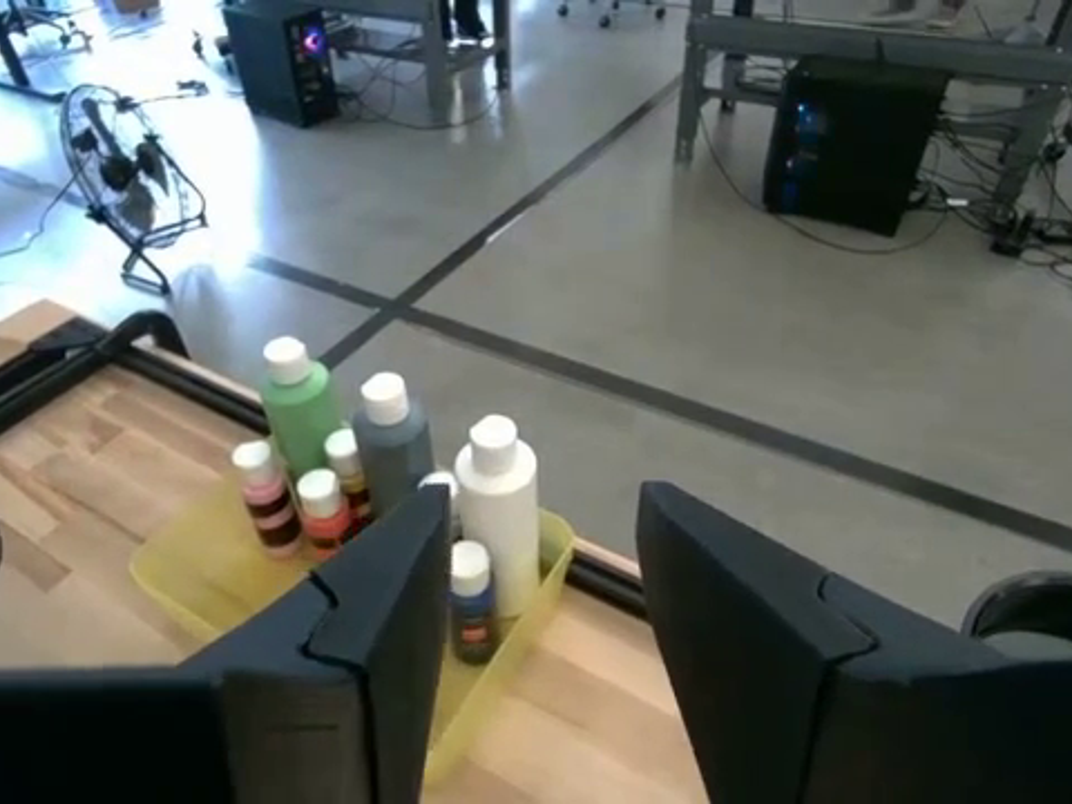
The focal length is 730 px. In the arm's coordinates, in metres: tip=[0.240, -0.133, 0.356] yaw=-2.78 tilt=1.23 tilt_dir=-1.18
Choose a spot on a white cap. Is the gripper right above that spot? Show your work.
White cap: at (385, 389)
Spot straight below the gripper: below the picture
Gap right in the picture ~ -0.098 m
Gap up in the picture ~ 0.281 m
Picture right, in the arm's axes = (cos(yaw), sin(yaw)) = (cos(-2.78), sin(-2.78)) = (-0.935, -0.354)
Picture up, in the arm's axes = (-sin(yaw), cos(yaw)) = (0.354, -0.935)
Move = gap right * picture right + gap up * picture up = -0.098 * (-0.935, -0.354) + 0.281 * (0.354, -0.935) = (0.191, -0.228) m
New position = tip + move = (0.240, -0.133) + (0.191, -0.228) = (0.431, -0.361) m
Length of the move = sqrt(0.191**2 + (-0.228)**2) = 0.297 m
Lined up (within 0.02 m)? 0.297 >= 0.02, so no
